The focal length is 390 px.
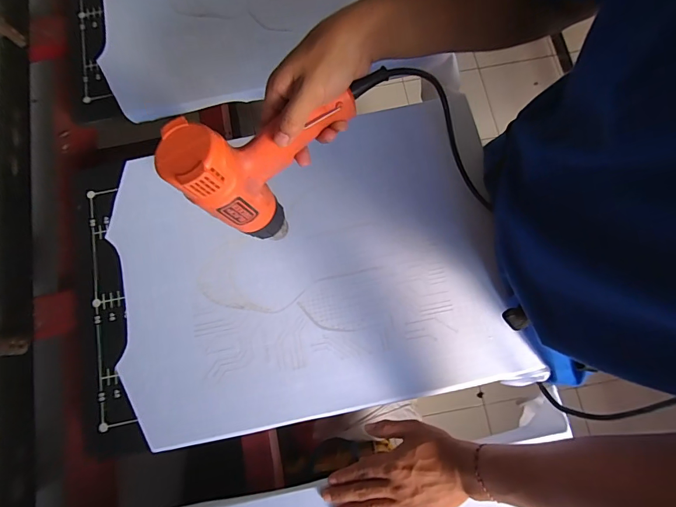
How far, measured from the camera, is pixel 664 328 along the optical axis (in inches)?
9.63

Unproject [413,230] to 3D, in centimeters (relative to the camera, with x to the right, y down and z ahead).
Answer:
(10.6, -3.2, 54.9)

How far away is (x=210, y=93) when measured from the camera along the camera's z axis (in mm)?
610

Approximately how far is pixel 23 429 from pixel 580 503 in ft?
2.066

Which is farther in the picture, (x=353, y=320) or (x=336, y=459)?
(x=336, y=459)

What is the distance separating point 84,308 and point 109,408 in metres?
0.138

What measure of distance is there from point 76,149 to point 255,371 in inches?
19.51

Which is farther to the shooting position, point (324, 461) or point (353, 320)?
point (324, 461)

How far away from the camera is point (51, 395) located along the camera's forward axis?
0.644m

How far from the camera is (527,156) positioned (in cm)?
37.7

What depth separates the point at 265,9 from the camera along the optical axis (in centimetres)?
64.2

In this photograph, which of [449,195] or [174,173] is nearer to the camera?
[174,173]

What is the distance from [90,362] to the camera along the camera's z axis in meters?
0.530

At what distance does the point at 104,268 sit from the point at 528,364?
583mm

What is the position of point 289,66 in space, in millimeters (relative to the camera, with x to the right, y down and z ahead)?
(-41, -157, 330)

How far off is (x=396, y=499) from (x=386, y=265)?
0.913ft

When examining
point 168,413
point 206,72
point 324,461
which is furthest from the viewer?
point 324,461

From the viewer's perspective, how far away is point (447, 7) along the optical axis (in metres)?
0.338

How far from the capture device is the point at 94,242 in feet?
1.845

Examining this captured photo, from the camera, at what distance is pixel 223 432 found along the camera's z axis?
50.3 centimetres

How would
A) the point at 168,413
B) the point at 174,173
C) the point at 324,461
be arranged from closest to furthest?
1. the point at 174,173
2. the point at 168,413
3. the point at 324,461

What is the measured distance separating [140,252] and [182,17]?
15.88 inches

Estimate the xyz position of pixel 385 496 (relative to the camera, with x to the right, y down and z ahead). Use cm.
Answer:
(5.5, 27.9, 45.8)
